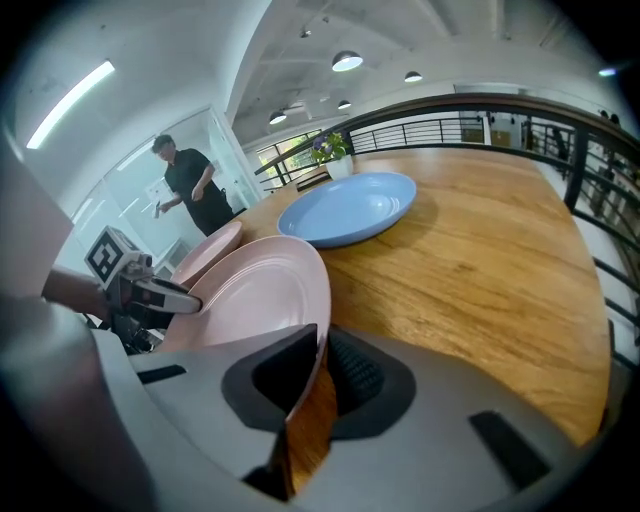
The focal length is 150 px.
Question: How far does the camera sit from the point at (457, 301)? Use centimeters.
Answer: 9.7 cm

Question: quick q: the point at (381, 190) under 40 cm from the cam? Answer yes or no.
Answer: yes

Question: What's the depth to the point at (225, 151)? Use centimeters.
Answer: 222.2 cm

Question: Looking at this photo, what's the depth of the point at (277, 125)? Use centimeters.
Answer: 396.9 cm

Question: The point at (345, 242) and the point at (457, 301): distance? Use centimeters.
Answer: 13.1 cm

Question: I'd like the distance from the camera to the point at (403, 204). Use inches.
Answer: 7.9 in

